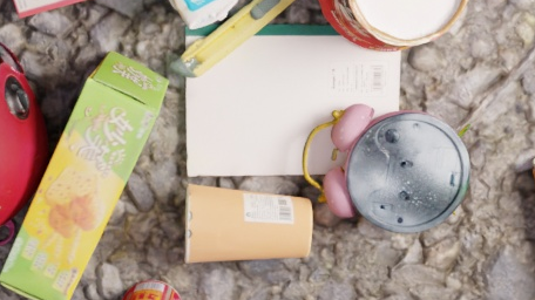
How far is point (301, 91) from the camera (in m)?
1.05
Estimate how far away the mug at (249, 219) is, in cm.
106.3
